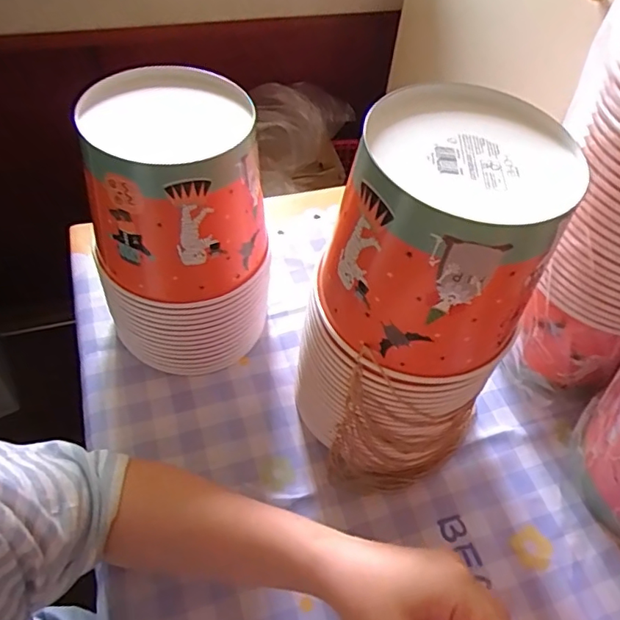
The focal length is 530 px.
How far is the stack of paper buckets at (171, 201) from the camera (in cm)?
47.6
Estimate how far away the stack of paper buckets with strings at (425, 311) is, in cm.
41.3
